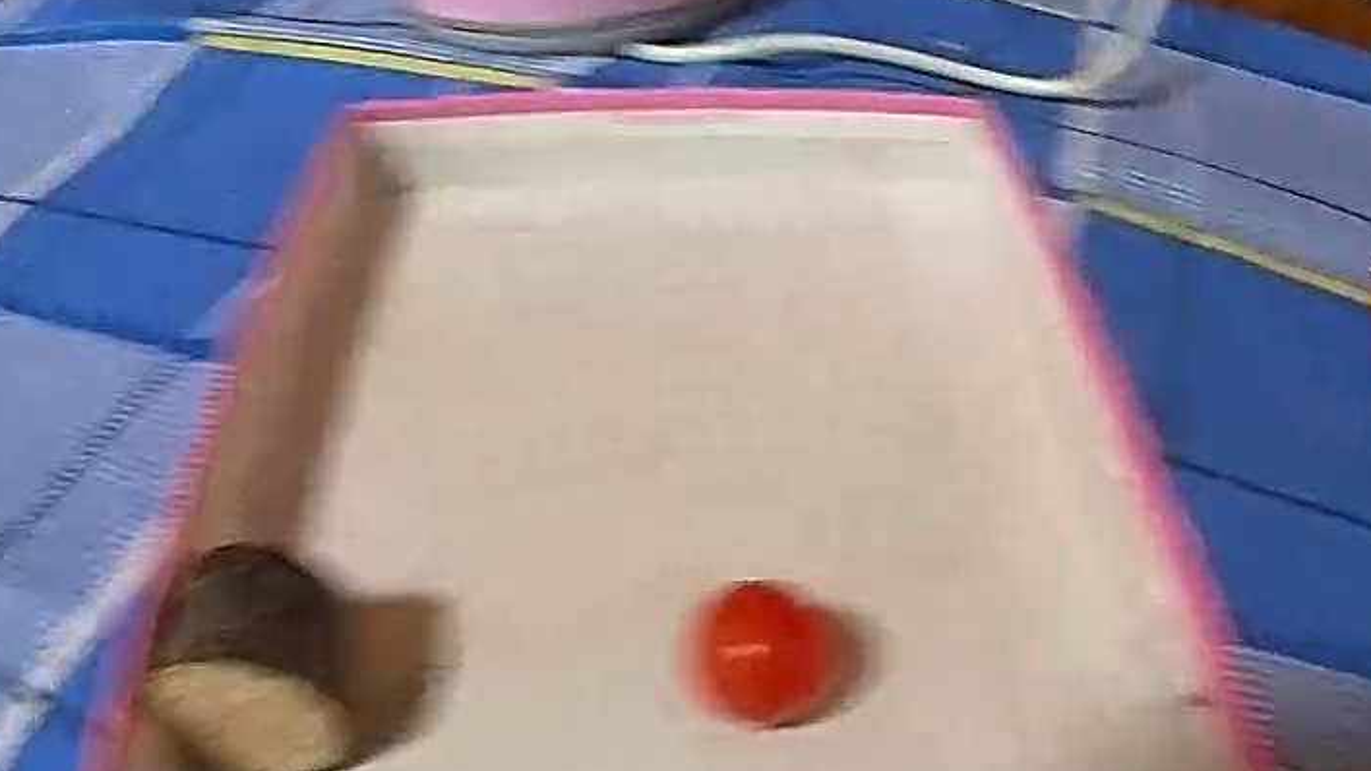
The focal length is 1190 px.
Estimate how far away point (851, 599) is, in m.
0.238
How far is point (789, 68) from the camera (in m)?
0.404
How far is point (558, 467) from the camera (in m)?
0.258
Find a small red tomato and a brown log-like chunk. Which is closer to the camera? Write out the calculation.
Small red tomato: pixel (760, 649), depth ~ 20.1 cm
Brown log-like chunk: pixel (256, 665), depth ~ 17.6 cm
Depths: 17.6 < 20.1
Answer: brown log-like chunk
